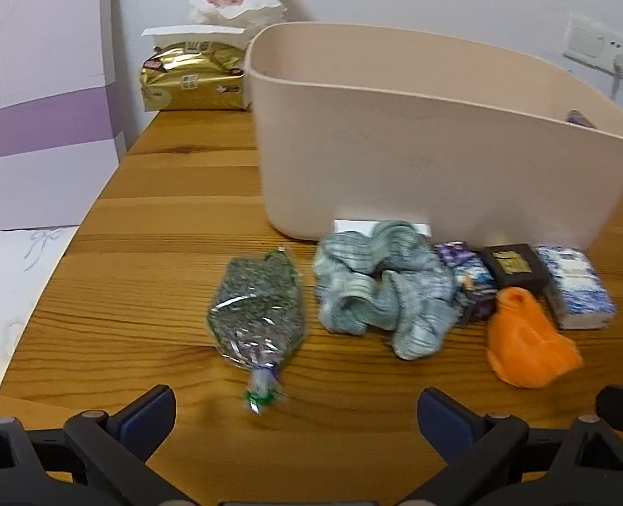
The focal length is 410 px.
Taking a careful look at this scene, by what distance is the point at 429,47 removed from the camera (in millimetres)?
348

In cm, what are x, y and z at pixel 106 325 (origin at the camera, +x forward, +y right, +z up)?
(22.1, -12.3, -4.2)

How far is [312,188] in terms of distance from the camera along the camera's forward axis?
0.788ft

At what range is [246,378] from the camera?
201mm

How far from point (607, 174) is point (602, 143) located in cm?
2.9

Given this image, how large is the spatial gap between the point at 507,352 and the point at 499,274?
0.047m

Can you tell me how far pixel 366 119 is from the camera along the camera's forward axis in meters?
0.204

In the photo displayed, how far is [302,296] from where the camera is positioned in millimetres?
224

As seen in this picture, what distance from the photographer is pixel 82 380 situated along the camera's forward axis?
0.629 feet

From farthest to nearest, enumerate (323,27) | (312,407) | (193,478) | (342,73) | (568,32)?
1. (568,32)
2. (342,73)
3. (323,27)
4. (312,407)
5. (193,478)

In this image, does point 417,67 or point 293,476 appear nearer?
point 293,476

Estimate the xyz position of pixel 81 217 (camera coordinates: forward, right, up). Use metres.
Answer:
(0.656, -0.412, 0.072)

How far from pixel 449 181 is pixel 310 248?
0.102 meters

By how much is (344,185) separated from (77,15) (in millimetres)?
538

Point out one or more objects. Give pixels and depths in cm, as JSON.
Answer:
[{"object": "beige bin", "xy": [435, 154], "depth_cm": 21.5}, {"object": "green plaid scrunchie", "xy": [380, 286], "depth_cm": 20.8}, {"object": "cellophane sachet", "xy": [258, 305], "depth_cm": 20.4}, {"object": "blue-and-white box", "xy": [575, 286], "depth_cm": 23.0}, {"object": "wooden counter", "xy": [166, 263], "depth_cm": 26.0}, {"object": "black box", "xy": [514, 262], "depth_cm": 23.0}]

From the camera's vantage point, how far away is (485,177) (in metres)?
0.224

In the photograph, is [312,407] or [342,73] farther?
[342,73]

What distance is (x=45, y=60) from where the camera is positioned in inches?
19.37
